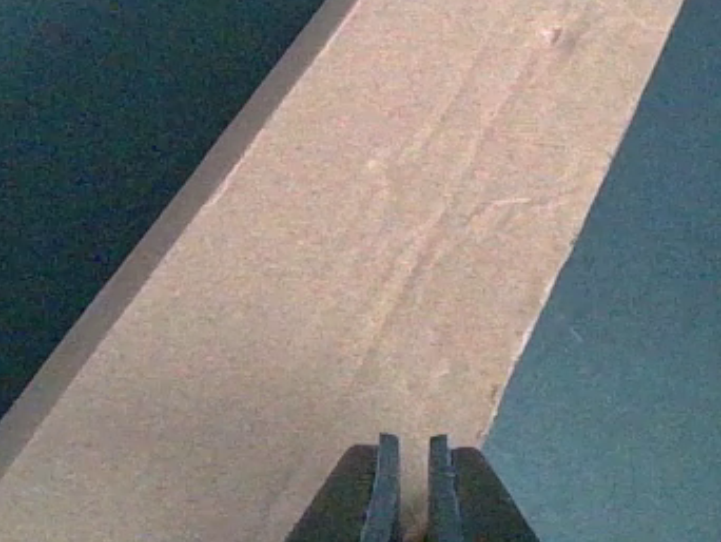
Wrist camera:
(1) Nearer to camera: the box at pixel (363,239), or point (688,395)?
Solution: The box at pixel (363,239)
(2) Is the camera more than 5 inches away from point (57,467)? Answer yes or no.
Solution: No
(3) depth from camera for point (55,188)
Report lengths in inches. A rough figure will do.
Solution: 8 inches
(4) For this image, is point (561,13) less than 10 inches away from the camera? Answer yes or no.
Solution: Yes
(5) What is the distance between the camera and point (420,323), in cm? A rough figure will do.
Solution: 12 centimeters
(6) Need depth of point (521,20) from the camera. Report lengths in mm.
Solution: 137 millimeters
